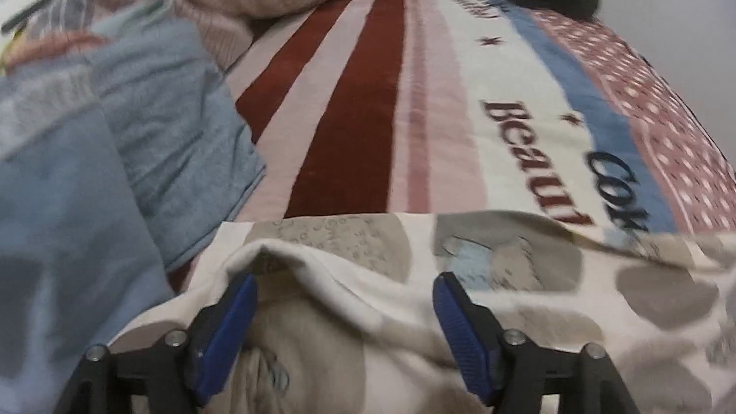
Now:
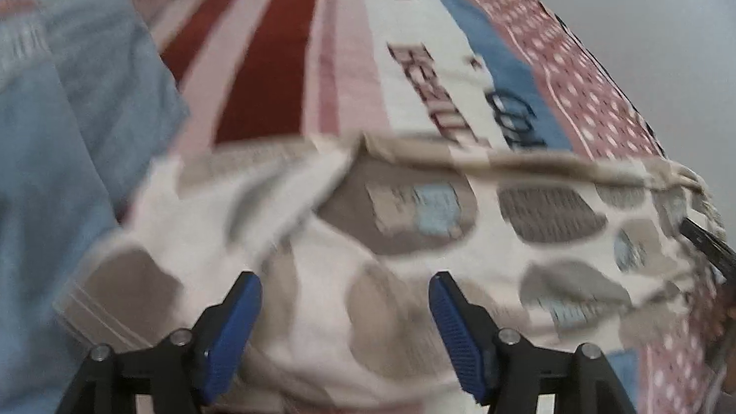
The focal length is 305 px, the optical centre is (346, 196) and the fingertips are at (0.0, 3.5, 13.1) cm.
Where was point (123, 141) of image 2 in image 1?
[188, 194]
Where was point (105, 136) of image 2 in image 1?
[168, 186]
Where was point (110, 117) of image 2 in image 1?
[176, 166]
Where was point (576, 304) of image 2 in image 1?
[664, 413]
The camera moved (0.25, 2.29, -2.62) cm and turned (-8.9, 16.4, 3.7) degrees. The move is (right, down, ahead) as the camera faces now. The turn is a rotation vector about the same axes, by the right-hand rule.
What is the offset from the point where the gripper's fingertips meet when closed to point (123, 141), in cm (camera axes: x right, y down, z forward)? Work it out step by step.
Same point in image 1: (188, 194)
Lens distortion: too large to triangulate
Estimated depth ≈ 19.8 cm
Right of the camera ≈ -18.3 cm
Down from the camera ≈ -4.5 cm
From the fingertips = (right, down, depth) − fingertips = (-18.3, -4.5, 19.8) − (0.0, 3.5, 13.1) = (-18.3, -8.0, 6.7) cm
If I closed now, would that point be between the fingertips? no
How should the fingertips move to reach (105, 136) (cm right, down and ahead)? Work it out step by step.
Same point in image 1: (168, 186)
Lens distortion: too large to triangulate
Estimated depth ≈ 19.1 cm
Right of the camera ≈ -20.0 cm
Down from the camera ≈ -5.0 cm
From the fingertips = (right, down, depth) − fingertips = (-20.0, -5.0, 19.1) − (0.0, 3.5, 13.1) = (-20.0, -8.5, 6.0) cm
If I closed now, would that point be between the fingertips? no
